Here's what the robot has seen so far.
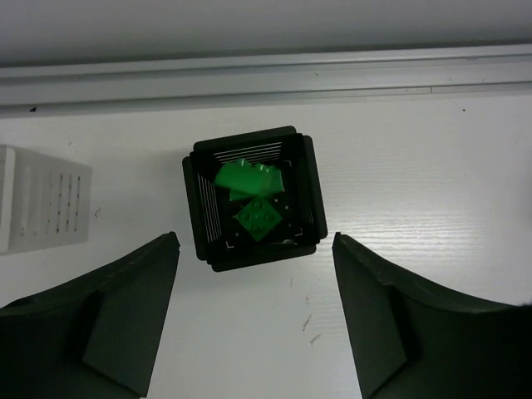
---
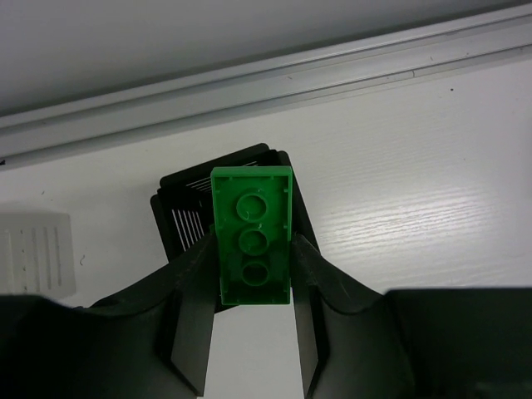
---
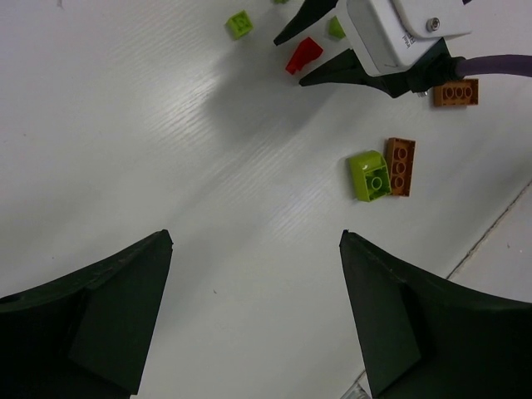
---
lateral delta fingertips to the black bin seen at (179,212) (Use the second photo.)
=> 0.054 m left
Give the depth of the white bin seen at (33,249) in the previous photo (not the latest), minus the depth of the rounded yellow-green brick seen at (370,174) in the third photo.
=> -0.093 m
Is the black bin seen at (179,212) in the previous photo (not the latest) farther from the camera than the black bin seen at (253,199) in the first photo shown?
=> no
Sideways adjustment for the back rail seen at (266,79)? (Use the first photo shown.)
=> 0.006 m right
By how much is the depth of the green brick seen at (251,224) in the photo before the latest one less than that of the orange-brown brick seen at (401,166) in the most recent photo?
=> 0.230 m
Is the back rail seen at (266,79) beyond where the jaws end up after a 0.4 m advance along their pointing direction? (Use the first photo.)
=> no
